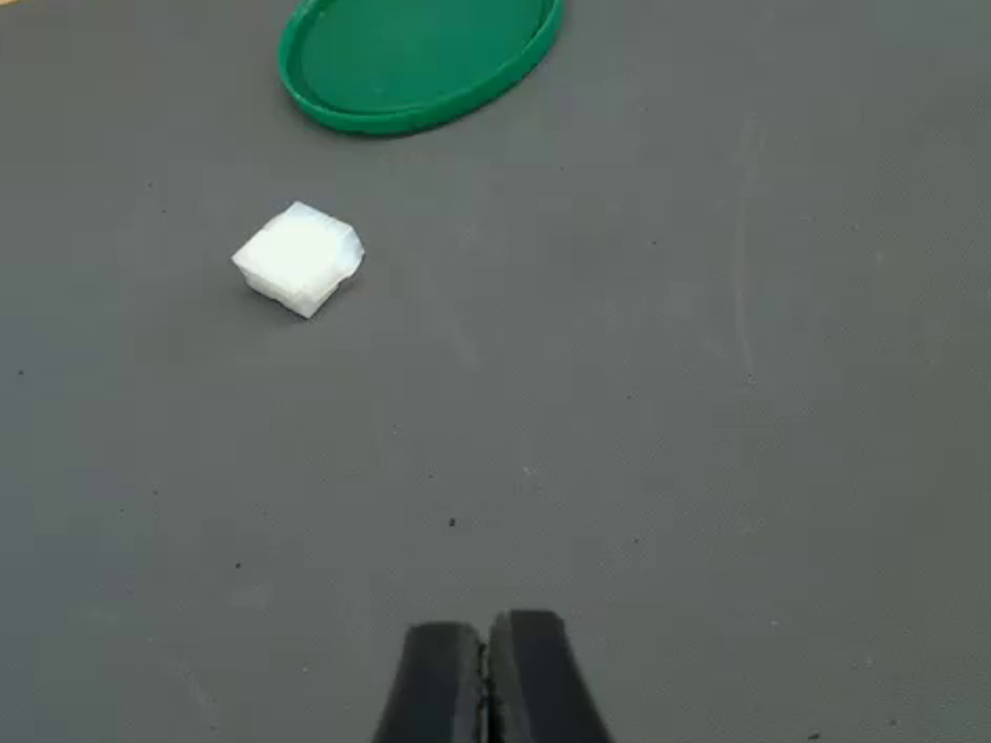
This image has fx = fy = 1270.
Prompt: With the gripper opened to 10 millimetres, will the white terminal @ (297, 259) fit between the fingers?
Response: No.

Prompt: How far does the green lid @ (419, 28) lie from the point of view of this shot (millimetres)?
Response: 376 millimetres.

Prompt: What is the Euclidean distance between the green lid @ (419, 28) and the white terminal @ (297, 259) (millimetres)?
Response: 98 millimetres.

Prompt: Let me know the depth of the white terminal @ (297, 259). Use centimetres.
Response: 31.7 centimetres.

